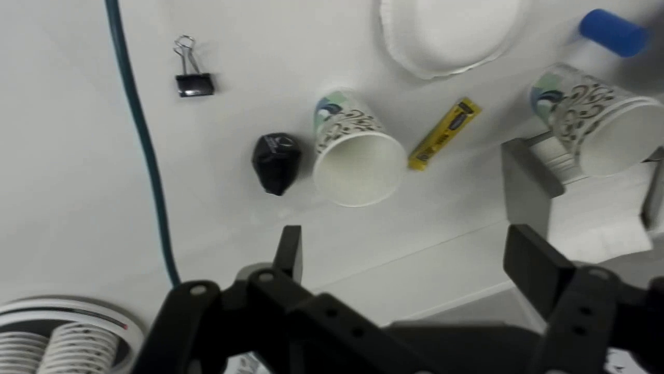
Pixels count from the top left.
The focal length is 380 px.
[request] At what distance from the camera does the spot at pixel (247, 246) appear? Give it in centimetres. Reply in plain English.
[reply] In this image, the depth of the spot at pixel (247, 246) is roughly 56.5 cm.
[request] How long would a straight line from the spot at pixel (247, 246) to the spot at pixel (91, 109) be? Give it in centimetres. Reply in plain English.
[reply] The vector from the spot at pixel (247, 246) to the spot at pixel (91, 109) has a length of 26.8 cm.
[request] Quick one: depth of the spot at pixel (372, 271)? Give it in centimetres. Reply in plain English.
[reply] In camera coordinates, the spot at pixel (372, 271) has a depth of 65.6 cm.
